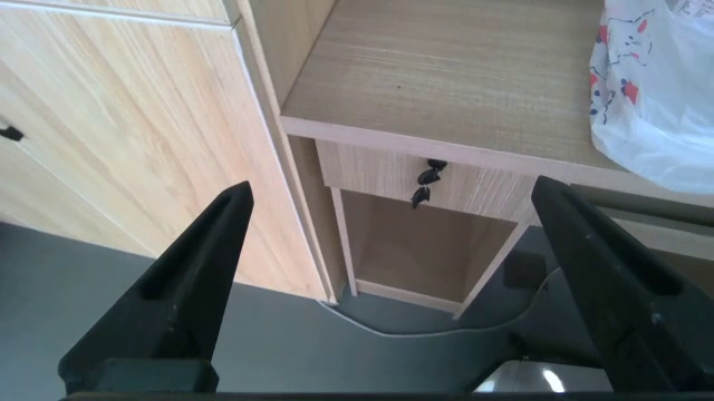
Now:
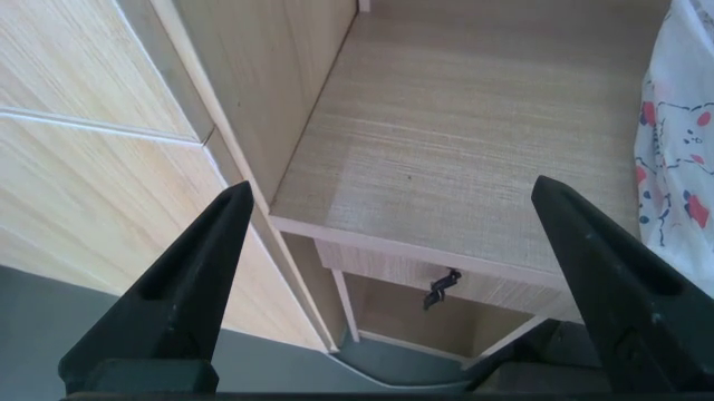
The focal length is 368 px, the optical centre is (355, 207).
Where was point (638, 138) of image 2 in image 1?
[593, 55]
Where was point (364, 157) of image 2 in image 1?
[360, 73]
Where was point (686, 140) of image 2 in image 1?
[627, 43]
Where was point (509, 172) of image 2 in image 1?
[484, 83]
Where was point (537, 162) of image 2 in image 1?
[508, 75]
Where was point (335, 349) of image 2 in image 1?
[334, 301]
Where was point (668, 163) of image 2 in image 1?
[612, 60]
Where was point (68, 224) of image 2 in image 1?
[99, 148]
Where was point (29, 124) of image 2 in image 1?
[87, 21]
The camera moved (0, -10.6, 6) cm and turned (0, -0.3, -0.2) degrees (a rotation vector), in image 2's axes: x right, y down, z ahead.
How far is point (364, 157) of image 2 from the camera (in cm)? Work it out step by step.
Same point in image 1: (360, 73)
Lens distortion: small
Without the rotation = (360, 73) rotated by (0, 0.3, 0.2) degrees = (362, 73)
Disparity in y = 73 - 157 = -84 px
Pixels from centre = 73 - 207 = -134 px
Depth = (focal length · move down - pixels from centre · move ahead) / disparity = (368 · (-10.6) - (-134) · 6) / (-84) = (-3900.8 - (-804)) / (-84) = -3096.8 / (-84) = 36.9 cm
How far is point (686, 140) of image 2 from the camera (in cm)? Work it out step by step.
Same point in image 1: (627, 43)
Lens distortion: small
Without the rotation = (627, 43) rotated by (0, 0.3, 0.2) degrees = (631, 43)
Disparity in y = 43 - 140 = -97 px
Pixels from centre = 43 - 207 = -164 px
Depth = (focal length · move down - pixels from centre · move ahead) / disparity = (368 · (-10.6) - (-164) · 6) / (-97) = (-3900.8 - (-984)) / (-97) = -2916.8 / (-97) = 30.1 cm
